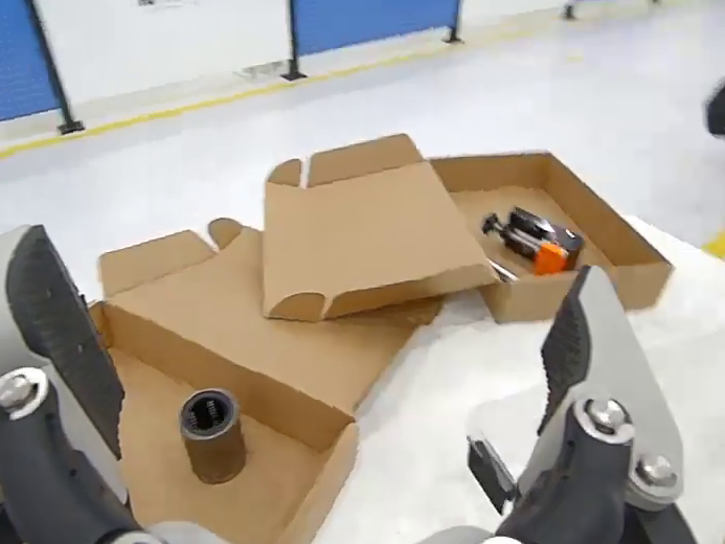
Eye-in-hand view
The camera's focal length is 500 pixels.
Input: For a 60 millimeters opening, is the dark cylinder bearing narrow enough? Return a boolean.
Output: True
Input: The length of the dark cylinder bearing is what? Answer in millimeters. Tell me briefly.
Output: The longest visible dimension of the dark cylinder bearing is 81 millimeters.
